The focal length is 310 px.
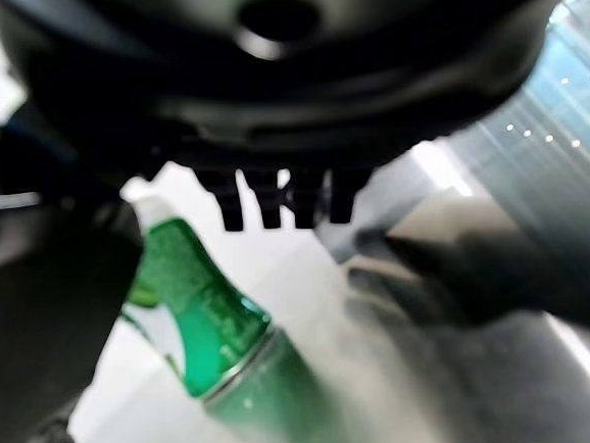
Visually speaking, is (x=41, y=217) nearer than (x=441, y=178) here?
Yes

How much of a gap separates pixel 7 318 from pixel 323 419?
0.080 m

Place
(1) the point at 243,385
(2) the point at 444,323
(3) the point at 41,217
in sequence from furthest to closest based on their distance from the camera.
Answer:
1. (1) the point at 243,385
2. (2) the point at 444,323
3. (3) the point at 41,217

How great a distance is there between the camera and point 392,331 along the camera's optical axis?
0.312 ft

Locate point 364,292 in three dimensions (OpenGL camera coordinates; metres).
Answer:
(0.028, -0.028, -0.120)

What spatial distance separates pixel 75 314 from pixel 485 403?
0.299 feet

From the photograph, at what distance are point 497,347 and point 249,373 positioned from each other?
90 mm

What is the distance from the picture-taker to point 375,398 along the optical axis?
3.17 inches

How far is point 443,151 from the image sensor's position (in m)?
0.167

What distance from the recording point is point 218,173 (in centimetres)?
9.3

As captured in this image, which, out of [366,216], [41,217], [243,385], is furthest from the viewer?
[366,216]

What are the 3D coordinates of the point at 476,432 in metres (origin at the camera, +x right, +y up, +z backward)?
(0.037, -0.043, -0.060)

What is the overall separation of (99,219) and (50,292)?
0.018 m

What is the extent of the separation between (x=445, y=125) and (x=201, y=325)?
0.113m

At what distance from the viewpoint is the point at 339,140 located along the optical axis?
0.202 ft

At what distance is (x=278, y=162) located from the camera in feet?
0.236

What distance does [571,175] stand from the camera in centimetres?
10.0

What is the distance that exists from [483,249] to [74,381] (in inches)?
4.67

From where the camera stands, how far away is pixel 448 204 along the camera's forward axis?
128 millimetres

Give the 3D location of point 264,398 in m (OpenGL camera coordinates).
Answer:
(-0.011, -0.066, -0.111)

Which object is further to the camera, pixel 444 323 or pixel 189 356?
pixel 189 356

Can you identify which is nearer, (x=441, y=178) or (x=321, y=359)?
(x=321, y=359)

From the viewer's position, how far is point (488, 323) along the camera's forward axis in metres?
0.078
